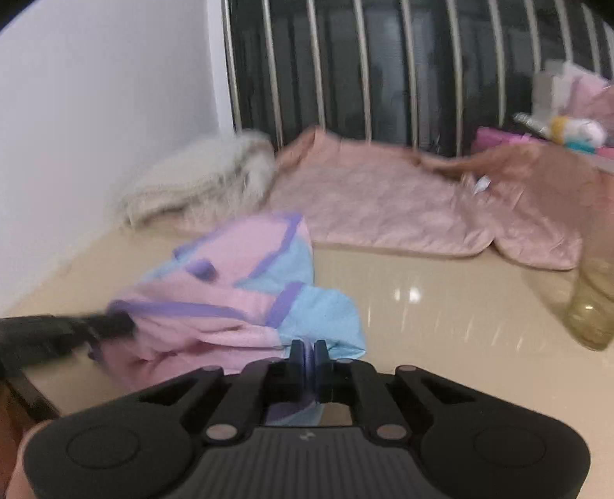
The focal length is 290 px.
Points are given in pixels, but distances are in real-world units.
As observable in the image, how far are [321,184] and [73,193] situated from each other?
538 millimetres

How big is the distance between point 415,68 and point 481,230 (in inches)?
23.58

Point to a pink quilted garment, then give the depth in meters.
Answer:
(387,207), 0.452 meters

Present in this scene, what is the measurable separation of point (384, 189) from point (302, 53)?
0.553 m

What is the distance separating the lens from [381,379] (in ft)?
0.258

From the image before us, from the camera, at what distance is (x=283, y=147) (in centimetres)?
86.5

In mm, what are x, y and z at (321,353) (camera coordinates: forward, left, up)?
(111, -6, -41)

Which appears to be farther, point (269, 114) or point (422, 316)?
point (269, 114)

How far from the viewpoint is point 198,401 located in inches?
2.51

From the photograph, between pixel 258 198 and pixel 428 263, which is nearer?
pixel 428 263

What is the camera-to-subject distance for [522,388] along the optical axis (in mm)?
142

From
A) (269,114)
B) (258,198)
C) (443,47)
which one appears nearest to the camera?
(258,198)

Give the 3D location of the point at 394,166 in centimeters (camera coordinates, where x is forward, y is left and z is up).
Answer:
(73.1, -23.0, 22.5)

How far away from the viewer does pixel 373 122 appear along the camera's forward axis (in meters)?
0.783

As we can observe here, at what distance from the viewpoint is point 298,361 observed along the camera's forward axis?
0.102m

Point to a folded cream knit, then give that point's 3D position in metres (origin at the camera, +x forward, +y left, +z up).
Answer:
(200, 180), at (0.495, 0.193, 0.129)

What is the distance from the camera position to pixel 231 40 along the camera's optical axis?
2.492 ft

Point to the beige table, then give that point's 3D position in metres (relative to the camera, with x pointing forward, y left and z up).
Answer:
(445, 308), at (0.231, -0.122, -0.050)

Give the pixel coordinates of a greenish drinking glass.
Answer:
(597, 300)

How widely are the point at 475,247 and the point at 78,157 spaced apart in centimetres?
71.8

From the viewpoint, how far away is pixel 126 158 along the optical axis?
0.583 m
